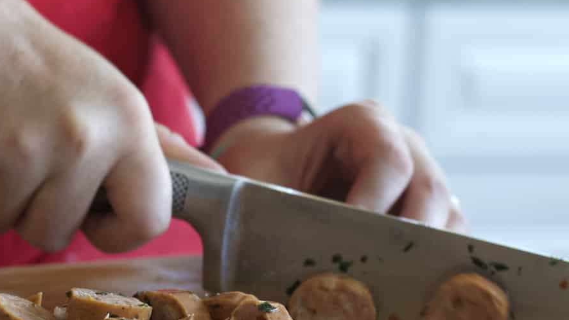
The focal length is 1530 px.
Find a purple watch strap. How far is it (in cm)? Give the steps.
Position in the image: (253, 107)
Endpoints: (207, 121), (301, 96)
Size in pixels = √((301 - 207)² + (121 - 96)²) = 97 px
Actual size ≈ 4.4 cm
Distance = focal length × actual size / size in pixels = 1530 × 4.4 / 97 = 69.4 cm
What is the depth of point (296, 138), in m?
0.650
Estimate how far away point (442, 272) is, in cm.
57.7
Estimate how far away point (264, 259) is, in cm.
59.7
